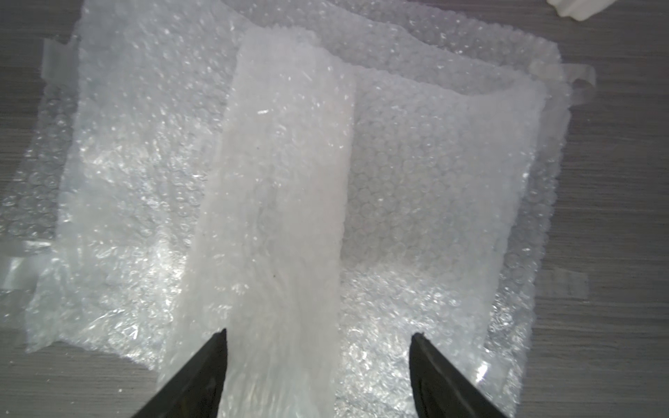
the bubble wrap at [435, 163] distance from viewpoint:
17.0 centimetres
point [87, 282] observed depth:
16.1 centimetres
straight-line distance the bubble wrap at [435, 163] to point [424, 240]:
5.3 centimetres
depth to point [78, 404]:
17.7 centimetres
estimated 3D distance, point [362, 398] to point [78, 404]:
21.5 centimetres
